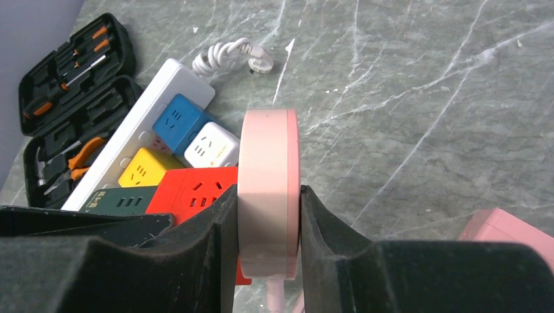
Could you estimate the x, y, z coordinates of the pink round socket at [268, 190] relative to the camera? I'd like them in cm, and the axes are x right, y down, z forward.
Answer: -0.6, 1.6, 12.5
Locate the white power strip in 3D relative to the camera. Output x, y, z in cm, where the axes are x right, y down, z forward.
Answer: -13.3, -9.3, 35.3
